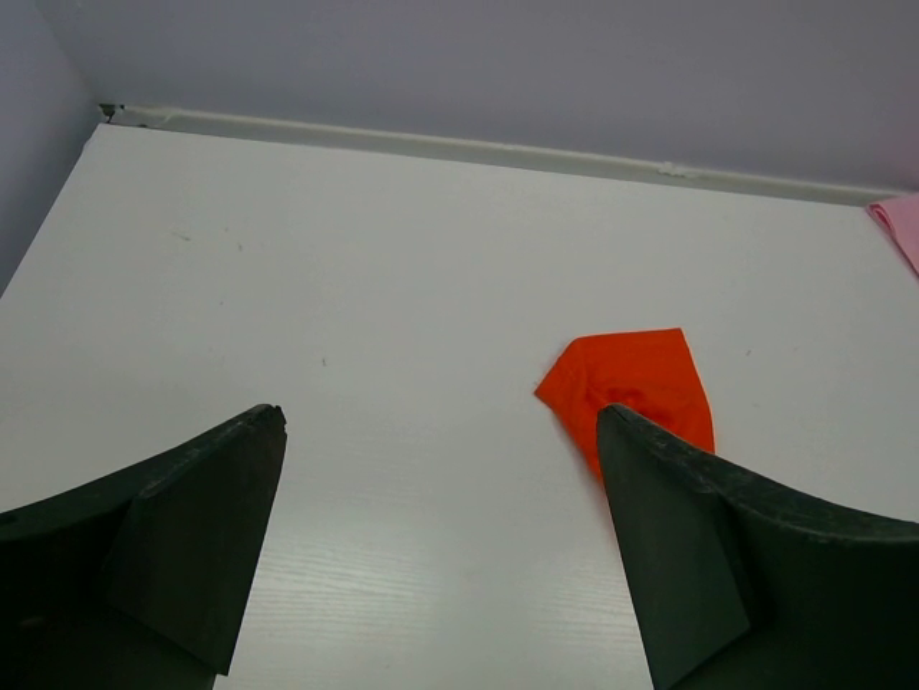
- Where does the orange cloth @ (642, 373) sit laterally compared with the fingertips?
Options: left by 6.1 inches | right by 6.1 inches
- right by 6.1 inches
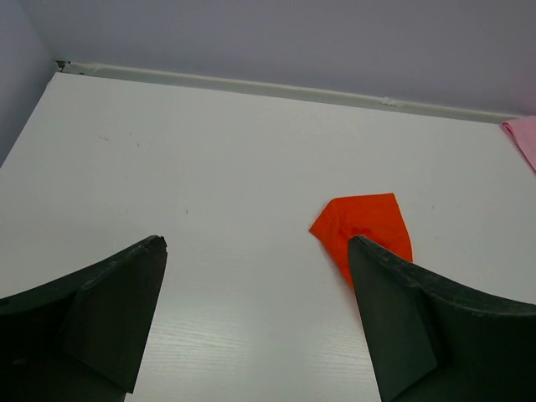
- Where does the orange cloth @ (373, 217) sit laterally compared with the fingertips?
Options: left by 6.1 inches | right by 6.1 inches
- right by 6.1 inches
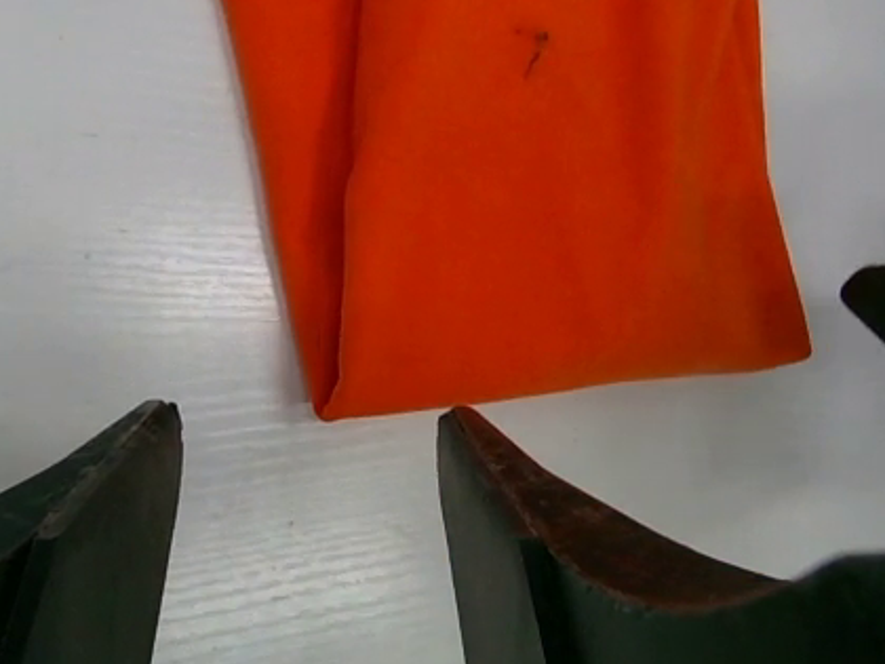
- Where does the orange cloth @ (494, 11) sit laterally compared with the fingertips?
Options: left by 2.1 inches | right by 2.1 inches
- right by 2.1 inches
